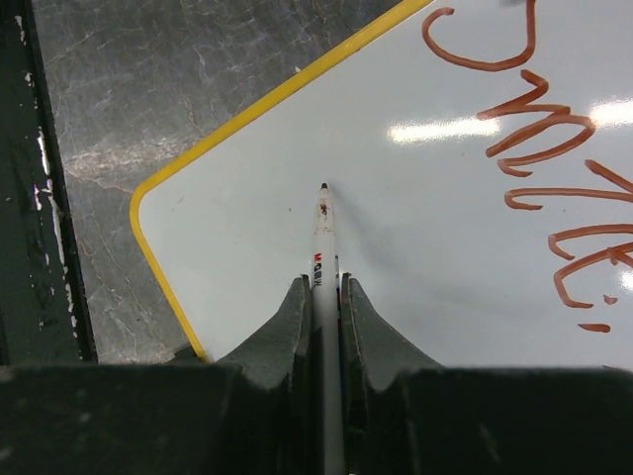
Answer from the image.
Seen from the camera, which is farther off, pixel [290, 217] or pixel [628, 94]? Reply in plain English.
Looks like pixel [290, 217].

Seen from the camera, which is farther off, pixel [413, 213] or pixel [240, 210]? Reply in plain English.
Looks like pixel [240, 210].

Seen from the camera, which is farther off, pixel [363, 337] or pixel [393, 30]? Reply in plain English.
Looks like pixel [393, 30].

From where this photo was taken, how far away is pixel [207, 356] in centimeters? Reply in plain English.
Approximately 25.8cm.

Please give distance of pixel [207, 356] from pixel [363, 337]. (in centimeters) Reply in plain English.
I'd say 19.2cm.

